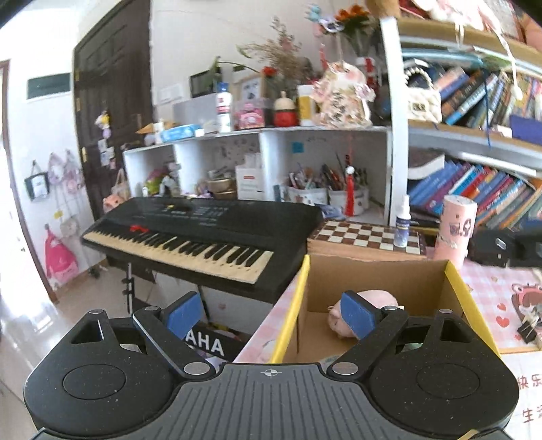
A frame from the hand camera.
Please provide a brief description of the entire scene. A black gripper with two blue-tipped fingers is positioned in front of a table that holds an open cardboard box with a pink object inside, a checkered board and several smaller items. Behind the table are an electronic keyboard and white shelving crowded with books, bottles and decorations. A dark door and a tiled floor are visible on the left side of the room.
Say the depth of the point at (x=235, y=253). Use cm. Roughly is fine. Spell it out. sixty-one centimetres
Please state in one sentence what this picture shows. The picture shows a cluttered room viewed from behind a black gripper, with an open cardboard box on a table, an electronic keyboard on a stand and shelves filled with books and ornaments.
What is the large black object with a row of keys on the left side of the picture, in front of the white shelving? An electronic keyboard.
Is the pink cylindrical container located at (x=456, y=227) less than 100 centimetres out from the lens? yes
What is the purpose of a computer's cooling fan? It moves air through the computer to carry heat away from its components.
